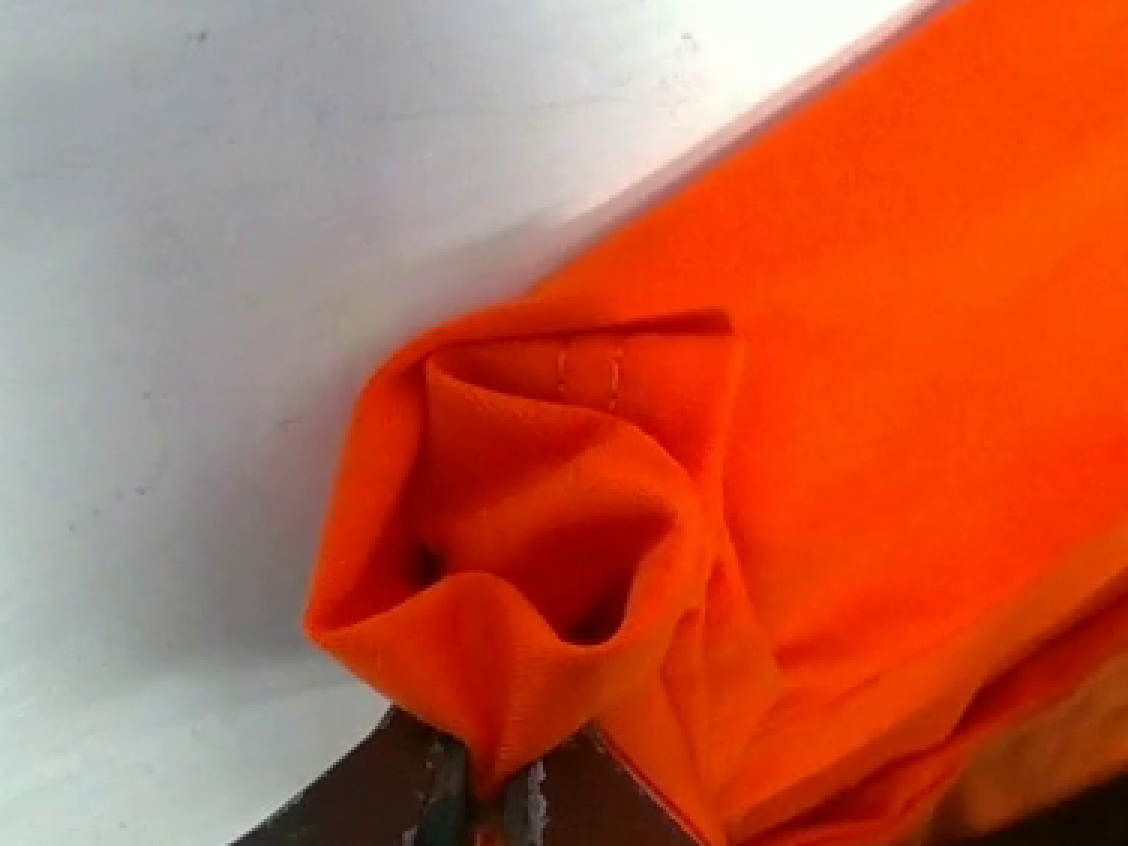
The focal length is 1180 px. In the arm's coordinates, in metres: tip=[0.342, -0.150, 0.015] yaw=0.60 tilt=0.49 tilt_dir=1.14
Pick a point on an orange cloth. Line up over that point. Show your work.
Orange cloth: pixel (1042, 340)
Spot straight below the gripper: (497, 645)
Gap right in the picture ~ 0.080 m
Gap up in the picture ~ 0.029 m
Picture right, in the arm's axes = (cos(yaw), sin(yaw)) = (cos(0.60), sin(0.60)) = (0.825, 0.565)
Picture up, in the arm's axes = (-sin(yaw), cos(yaw)) = (-0.565, 0.825)
Move = gap right * picture right + gap up * picture up = 0.080 * (0.825, 0.565) + 0.029 * (-0.565, 0.825) = (0.050, 0.069) m
Target = tip + move = (0.342, -0.150) + (0.050, 0.069) = (0.392, -0.081) m
Distance to move = sqrt(0.050**2 + 0.069**2) = 0.085 m
Lined up before moving (within 0.02 m)? 0.085 >= 0.02, so no
